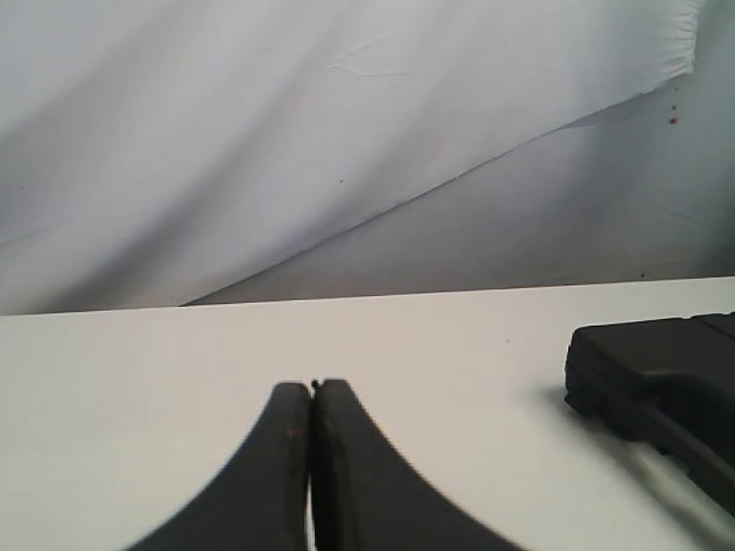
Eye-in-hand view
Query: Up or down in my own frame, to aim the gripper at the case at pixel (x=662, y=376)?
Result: Down.
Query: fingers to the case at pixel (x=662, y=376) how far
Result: 16.7 inches.
